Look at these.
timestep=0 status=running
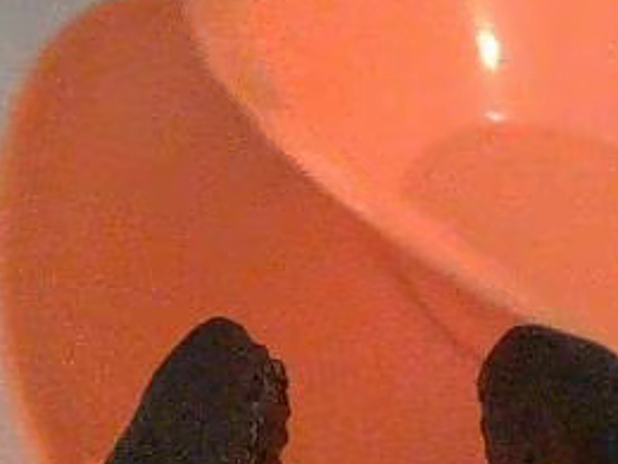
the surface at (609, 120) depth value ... 9 inches
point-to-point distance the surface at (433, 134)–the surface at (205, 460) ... 6 inches
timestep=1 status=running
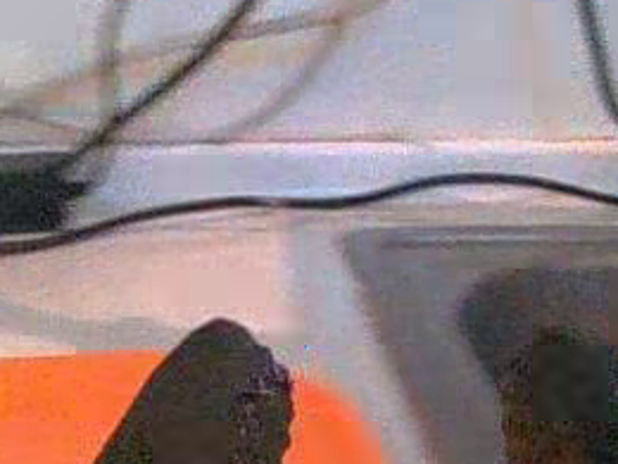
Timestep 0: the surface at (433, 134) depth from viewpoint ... 9 inches
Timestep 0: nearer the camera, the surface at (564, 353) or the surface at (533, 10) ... the surface at (564, 353)
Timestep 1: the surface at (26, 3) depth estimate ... 20 inches
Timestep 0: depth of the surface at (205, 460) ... 3 inches
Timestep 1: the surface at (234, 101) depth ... 21 inches
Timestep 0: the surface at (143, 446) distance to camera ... 3 inches
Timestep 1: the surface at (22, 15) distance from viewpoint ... 20 inches
